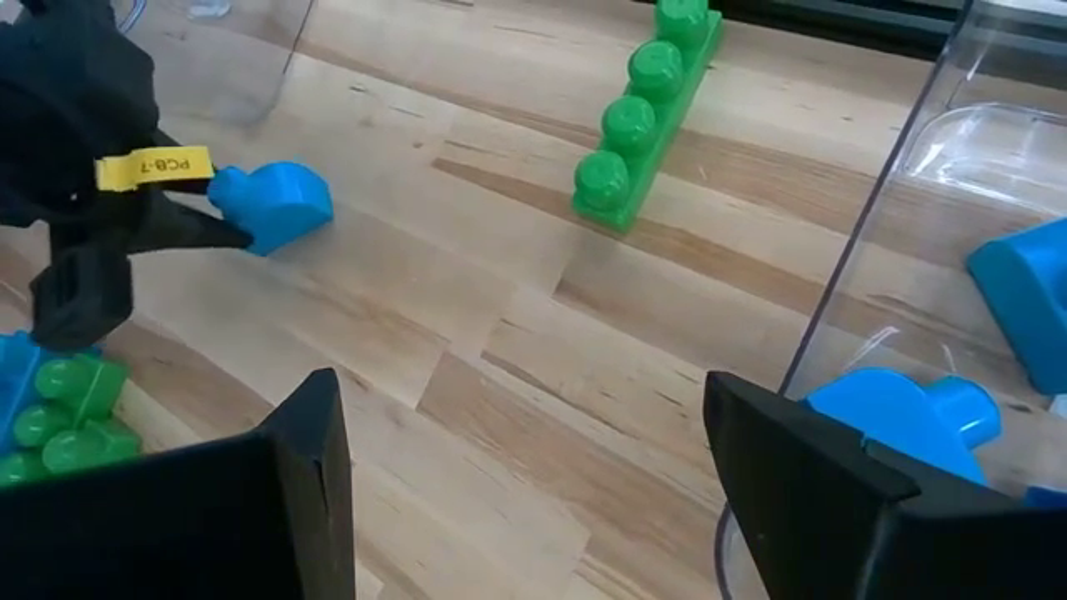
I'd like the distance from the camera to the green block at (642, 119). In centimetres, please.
26.5 centimetres.

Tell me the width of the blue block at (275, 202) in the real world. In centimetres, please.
5.9 centimetres.

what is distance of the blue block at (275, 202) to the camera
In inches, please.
12.8 inches.

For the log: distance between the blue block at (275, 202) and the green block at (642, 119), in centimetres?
22.1 centimetres.

